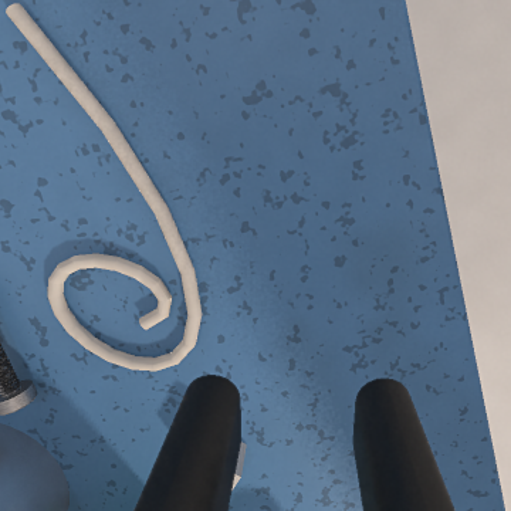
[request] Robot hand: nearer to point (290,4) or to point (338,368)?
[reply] point (338,368)
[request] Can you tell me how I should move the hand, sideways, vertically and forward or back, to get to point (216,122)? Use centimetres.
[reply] 3.6 cm to the left, 6.6 cm up and 10.9 cm forward
